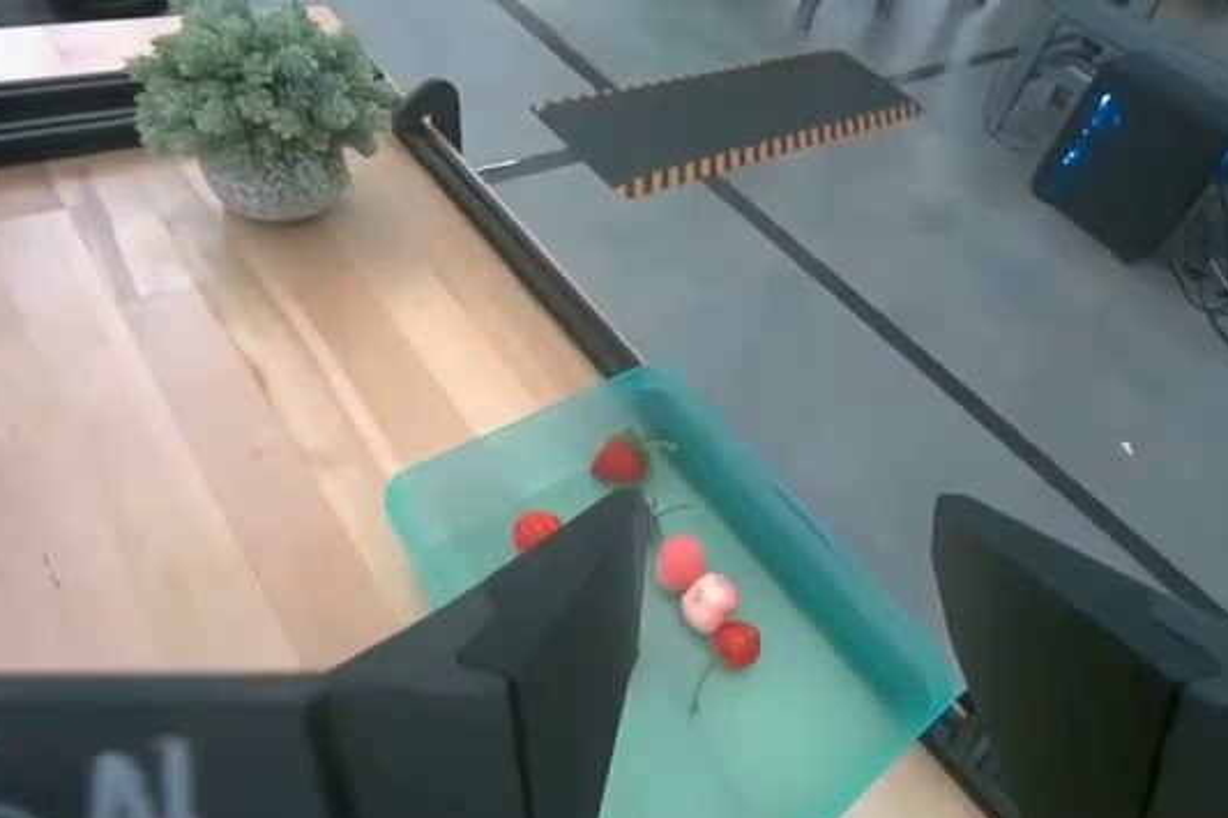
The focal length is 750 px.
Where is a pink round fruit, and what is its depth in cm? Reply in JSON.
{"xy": [710, 600], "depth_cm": 41.6}
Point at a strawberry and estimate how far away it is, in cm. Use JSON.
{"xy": [618, 464], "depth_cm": 46.9}
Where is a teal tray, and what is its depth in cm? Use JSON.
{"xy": [807, 722], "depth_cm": 40.8}
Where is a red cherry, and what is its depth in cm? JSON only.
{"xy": [736, 637], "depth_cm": 41.5}
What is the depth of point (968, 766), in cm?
40.6
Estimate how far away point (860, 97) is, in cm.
303.7
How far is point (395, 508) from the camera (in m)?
0.38
